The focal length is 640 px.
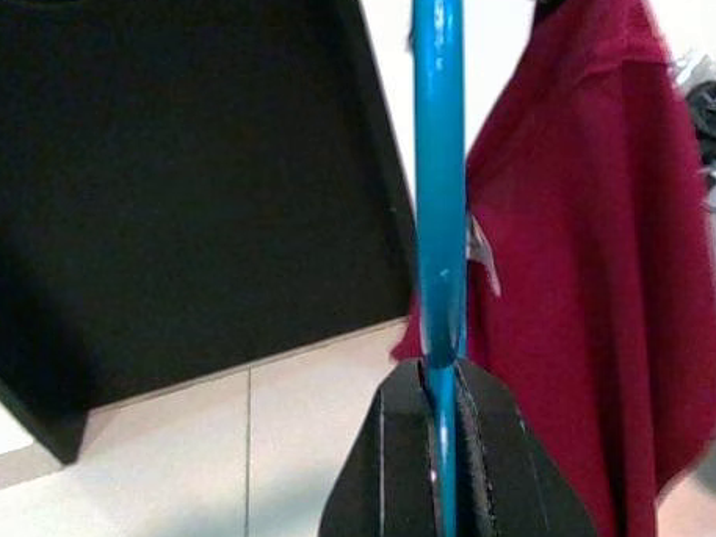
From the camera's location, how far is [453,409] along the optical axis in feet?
0.276

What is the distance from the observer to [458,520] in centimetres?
7.5

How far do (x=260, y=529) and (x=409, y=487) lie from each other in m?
1.090

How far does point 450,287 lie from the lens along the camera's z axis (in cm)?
8.2

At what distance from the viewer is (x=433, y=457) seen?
7.7 centimetres

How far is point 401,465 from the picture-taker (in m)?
0.075

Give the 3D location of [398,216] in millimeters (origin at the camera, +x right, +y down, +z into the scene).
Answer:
(73, -90, 1109)

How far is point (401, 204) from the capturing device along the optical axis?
1094 mm

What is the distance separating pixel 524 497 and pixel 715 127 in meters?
0.993

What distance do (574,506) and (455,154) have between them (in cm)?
4.4

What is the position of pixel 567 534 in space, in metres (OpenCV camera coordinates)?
(0.023, 0.030, 0.068)

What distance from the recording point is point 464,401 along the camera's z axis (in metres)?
0.085

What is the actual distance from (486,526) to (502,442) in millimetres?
13

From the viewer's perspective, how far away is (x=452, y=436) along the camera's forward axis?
0.266 ft

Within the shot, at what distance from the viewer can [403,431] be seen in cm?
8.0

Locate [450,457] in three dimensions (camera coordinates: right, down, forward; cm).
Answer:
(1.2, 2.4, 7.9)
